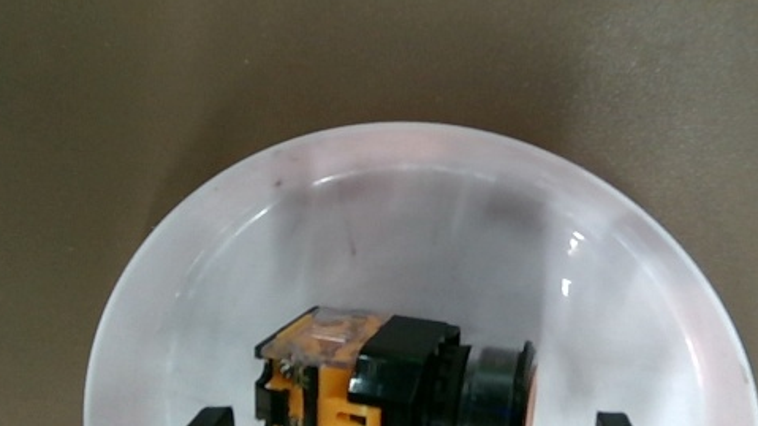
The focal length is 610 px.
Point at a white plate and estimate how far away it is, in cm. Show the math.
Pixel: (469, 228)
Opposite edges: (92, 352), (742, 352)
Apparent span = 742 - 92 = 650 px
Physical span ≈ 17.6 cm
Depth = focal length × physical span / apparent span = 610 × 17.6 / 650 = 16.5 cm
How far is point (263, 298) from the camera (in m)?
0.18
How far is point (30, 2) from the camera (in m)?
0.17
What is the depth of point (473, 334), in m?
0.18
